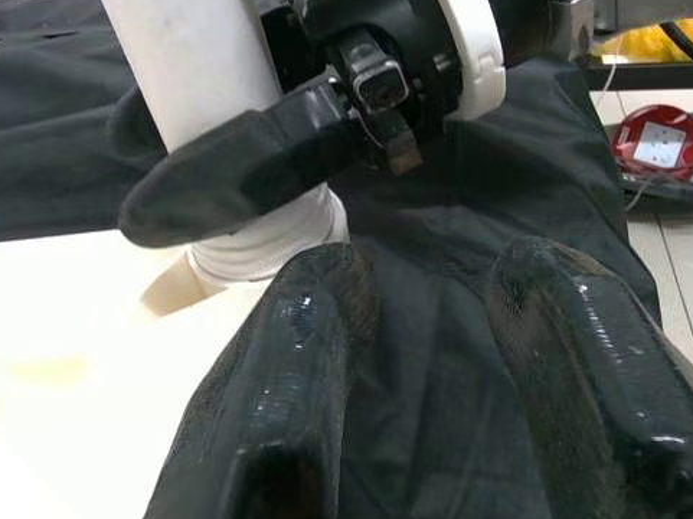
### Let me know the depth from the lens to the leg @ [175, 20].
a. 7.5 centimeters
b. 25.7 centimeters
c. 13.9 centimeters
c.

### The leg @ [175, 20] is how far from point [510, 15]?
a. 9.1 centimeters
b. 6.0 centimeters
a.

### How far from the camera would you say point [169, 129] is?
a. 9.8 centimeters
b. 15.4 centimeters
b.

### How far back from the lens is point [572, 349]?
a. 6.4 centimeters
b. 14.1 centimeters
a.

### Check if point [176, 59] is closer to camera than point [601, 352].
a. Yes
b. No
b.

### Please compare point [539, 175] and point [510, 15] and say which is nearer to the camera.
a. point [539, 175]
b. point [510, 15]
b.

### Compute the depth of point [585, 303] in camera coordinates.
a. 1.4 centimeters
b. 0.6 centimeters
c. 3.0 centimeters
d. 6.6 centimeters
d.

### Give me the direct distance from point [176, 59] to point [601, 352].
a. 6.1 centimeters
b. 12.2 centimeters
b.

